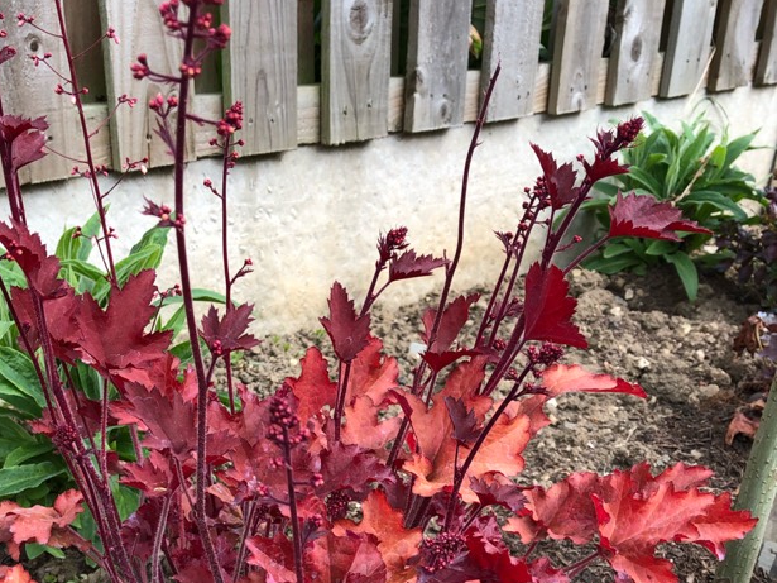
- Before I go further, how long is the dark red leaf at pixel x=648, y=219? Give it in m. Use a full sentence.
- The longest measurement of the dark red leaf at pixel x=648, y=219 is around 0.060m.
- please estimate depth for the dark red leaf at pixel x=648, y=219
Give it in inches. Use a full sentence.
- The camera is separated from the dark red leaf at pixel x=648, y=219 by 30.1in.
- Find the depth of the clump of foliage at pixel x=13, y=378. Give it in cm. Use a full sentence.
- The clump of foliage at pixel x=13, y=378 appears at a camera distance of 107.8cm.
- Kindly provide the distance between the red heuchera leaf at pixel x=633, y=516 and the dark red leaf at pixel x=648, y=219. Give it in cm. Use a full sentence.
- The vector from the red heuchera leaf at pixel x=633, y=516 to the dark red leaf at pixel x=648, y=219 has a length of 19.6cm.
